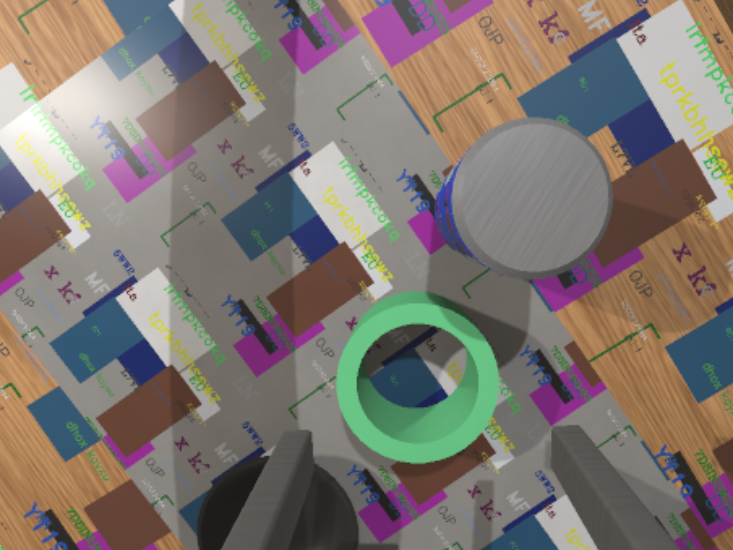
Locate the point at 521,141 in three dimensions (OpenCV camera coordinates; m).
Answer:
(0.069, -0.060, 0.164)

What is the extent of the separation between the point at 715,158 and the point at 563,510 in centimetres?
28.5

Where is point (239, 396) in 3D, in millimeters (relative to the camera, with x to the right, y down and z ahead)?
(-92, 89, 311)

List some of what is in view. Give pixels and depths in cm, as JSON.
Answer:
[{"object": "can", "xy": [526, 200], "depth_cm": 16.7}, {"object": "bowl", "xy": [312, 542], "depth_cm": 31.4}]

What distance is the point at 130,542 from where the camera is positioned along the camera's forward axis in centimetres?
33.4

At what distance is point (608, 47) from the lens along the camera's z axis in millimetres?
253

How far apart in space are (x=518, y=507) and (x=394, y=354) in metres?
0.150

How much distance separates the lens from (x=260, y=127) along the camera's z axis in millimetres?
285

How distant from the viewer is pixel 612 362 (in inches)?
11.01

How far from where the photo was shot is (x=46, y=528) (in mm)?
339

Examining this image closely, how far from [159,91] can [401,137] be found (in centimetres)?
17.6

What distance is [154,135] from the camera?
29.3 cm

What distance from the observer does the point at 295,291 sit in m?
0.297

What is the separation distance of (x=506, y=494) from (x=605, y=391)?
10.7cm

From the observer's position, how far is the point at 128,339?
0.314 meters
